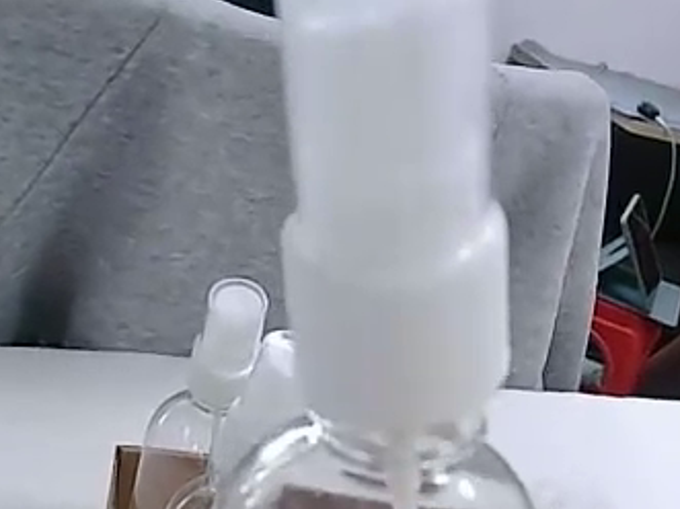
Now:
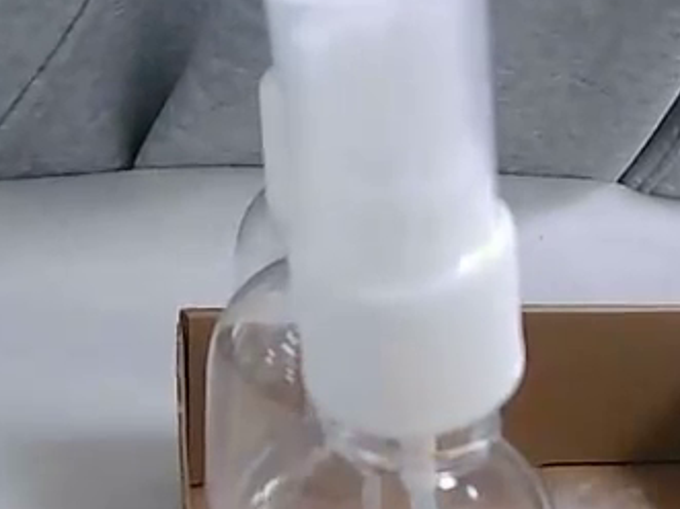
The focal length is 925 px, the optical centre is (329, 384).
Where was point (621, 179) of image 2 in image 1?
hidden
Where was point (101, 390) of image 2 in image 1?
[26, 481]
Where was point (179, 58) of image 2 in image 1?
[101, 233]
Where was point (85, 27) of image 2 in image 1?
[32, 207]
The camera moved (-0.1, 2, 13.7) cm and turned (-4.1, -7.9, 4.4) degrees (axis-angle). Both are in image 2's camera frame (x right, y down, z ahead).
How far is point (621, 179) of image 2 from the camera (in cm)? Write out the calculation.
In image 1: hidden, so can't triangulate
Depth by eye ~ 46.5 cm
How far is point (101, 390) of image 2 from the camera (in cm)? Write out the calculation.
In image 1: (26, 481)
Lens distortion: small
Without the rotation = (26, 481) rotated by (4.1, 7.9, -4.4) degrees = (169, 430)
Shift in x = 169 - 101 = 68 px
Pixels from centre = 169 - 329 = -160 px
Depth = (focal length * move right - pixels from centre * move ahead) / shift = (925 * (-0.1) - (-160) * 13.7) / 68 = (-92.5 - (-2192)) / 68 = 2099.5 / 68 = 30.9 cm
